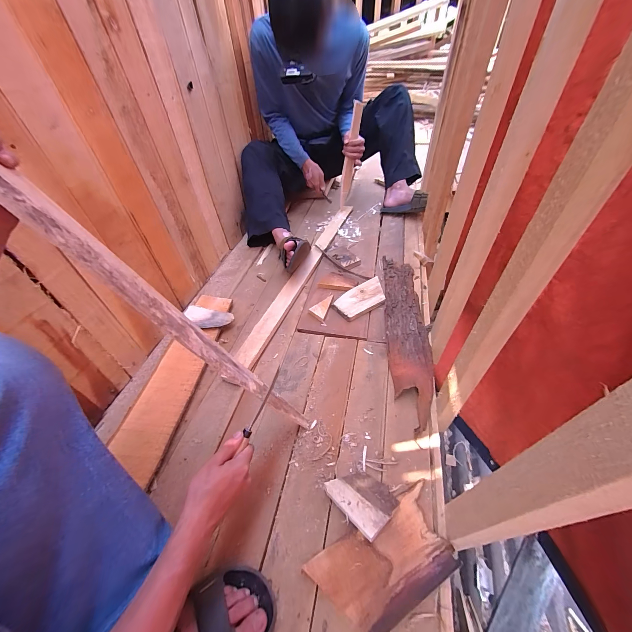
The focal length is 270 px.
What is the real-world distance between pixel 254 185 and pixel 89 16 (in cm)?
60.1

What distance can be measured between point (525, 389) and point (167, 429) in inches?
38.82

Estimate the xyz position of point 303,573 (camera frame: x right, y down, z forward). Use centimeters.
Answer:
(-1.9, 40.0, 42.7)

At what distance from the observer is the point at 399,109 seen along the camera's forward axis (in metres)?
1.122

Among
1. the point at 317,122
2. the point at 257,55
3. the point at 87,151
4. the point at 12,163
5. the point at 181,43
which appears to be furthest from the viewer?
the point at 317,122

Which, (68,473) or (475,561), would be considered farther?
(475,561)

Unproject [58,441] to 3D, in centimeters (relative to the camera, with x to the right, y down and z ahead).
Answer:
(-25.2, 12.3, 26.8)

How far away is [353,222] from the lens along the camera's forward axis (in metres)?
1.183

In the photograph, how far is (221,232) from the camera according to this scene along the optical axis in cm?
102.2

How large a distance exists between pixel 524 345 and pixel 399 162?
32.74 inches

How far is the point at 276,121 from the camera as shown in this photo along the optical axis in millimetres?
1149

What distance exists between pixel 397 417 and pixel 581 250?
572 mm

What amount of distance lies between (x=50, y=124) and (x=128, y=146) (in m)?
0.162

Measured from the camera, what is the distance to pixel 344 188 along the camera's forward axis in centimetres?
117.6

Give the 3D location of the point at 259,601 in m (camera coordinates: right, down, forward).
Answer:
(-0.082, 0.411, 0.394)

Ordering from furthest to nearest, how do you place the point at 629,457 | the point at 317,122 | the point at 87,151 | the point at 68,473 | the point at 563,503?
1. the point at 317,122
2. the point at 87,151
3. the point at 68,473
4. the point at 563,503
5. the point at 629,457

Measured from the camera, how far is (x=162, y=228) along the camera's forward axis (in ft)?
2.463

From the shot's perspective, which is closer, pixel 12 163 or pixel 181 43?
pixel 12 163

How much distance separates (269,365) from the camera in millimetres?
701

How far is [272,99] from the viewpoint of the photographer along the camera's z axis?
1090mm

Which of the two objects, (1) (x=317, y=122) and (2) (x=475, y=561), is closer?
(2) (x=475, y=561)

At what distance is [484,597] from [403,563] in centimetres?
66.5

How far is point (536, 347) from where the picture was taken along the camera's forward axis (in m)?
0.801
